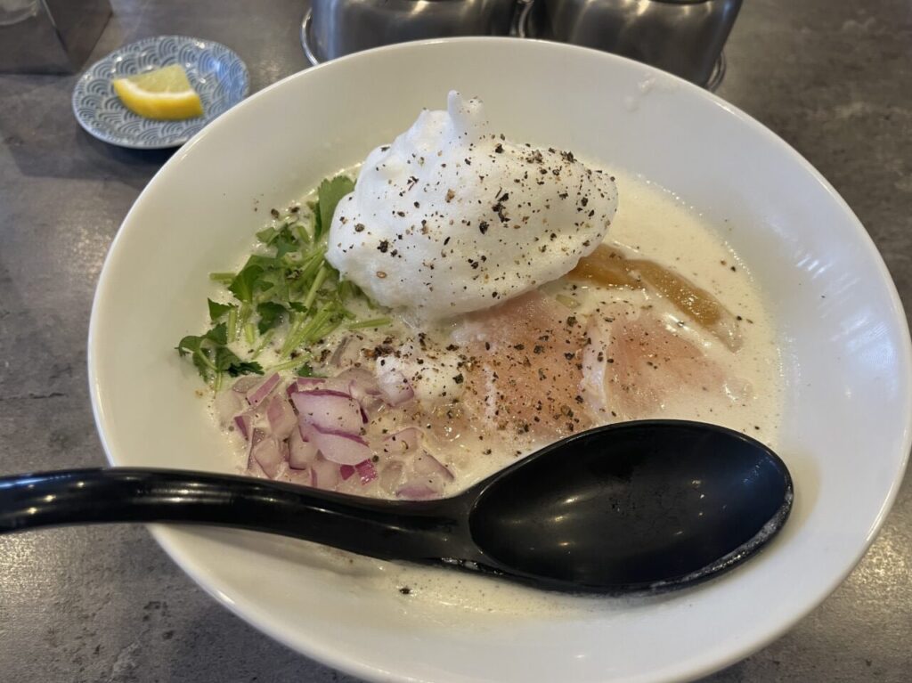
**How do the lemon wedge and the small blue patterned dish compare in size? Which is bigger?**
the small blue patterned dish

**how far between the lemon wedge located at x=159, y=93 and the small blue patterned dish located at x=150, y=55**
3.9 cm

